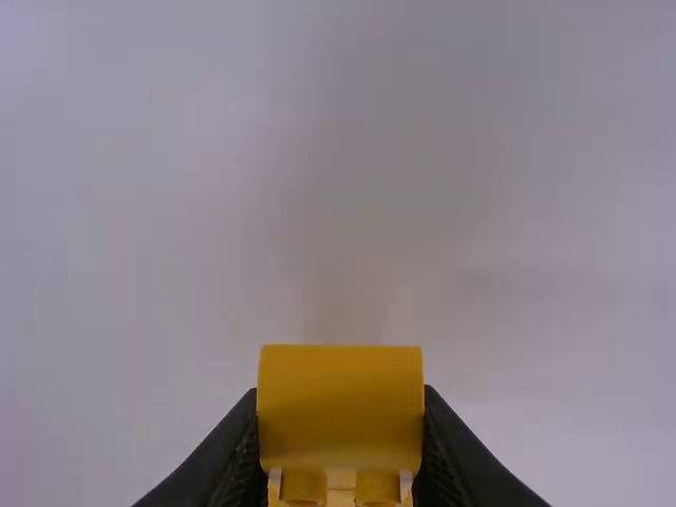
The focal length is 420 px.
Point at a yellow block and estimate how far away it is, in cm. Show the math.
Position in the image: (336, 407)
Opposite edges: (257, 408), (422, 410)
Size in the image = √((422 − 257)² + (410 − 408)²) = 165 px
True size ≈ 3.2 cm
Distance = focal length × true size ÷ size in the image = 420 × 3.2 ÷ 165 = 8.1 cm
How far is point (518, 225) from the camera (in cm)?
12.3
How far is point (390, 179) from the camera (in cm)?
11.7
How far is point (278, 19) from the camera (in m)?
0.100
